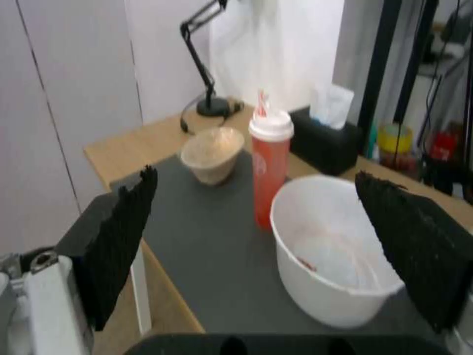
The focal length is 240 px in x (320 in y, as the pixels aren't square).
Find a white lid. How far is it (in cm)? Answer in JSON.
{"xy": [275, 127], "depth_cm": 44.7}
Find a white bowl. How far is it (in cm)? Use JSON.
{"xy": [322, 228], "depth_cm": 51.9}
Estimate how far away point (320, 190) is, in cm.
51.1
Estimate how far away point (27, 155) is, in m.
1.06
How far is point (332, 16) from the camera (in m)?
0.77
